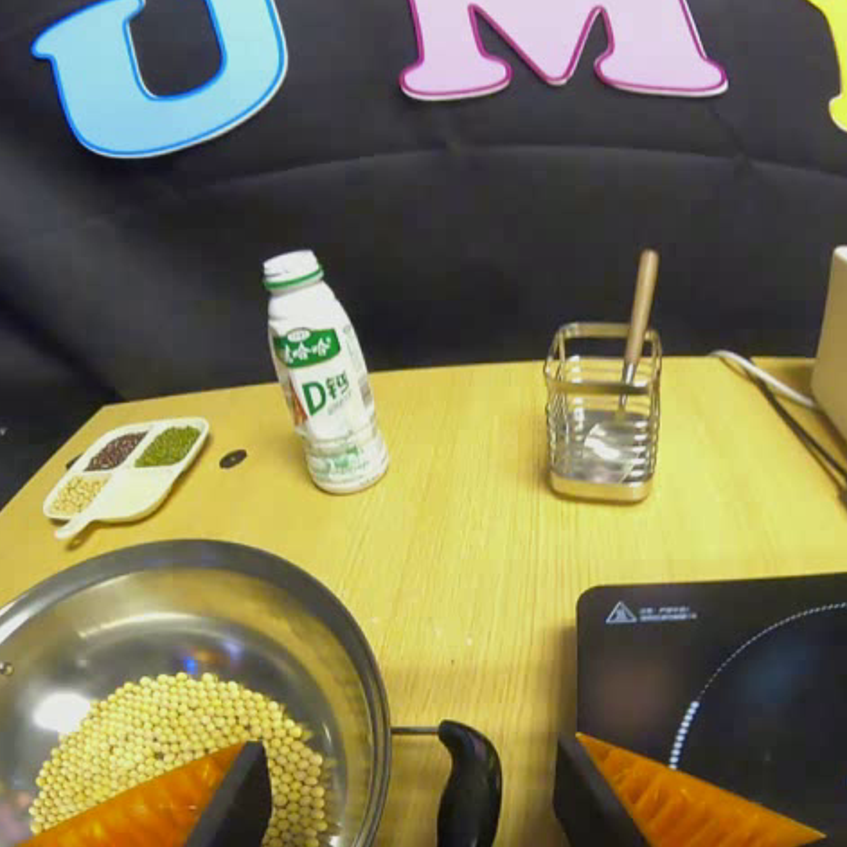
From the camera's viewpoint, the closer of the black induction cooktop and the table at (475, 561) is the black induction cooktop.
To grasp the white bottle, the gripper must open about 2.6 inches.
The distance from the camera to the pot is 13.2 inches.
The stick sits 15.4 inches from the camera.
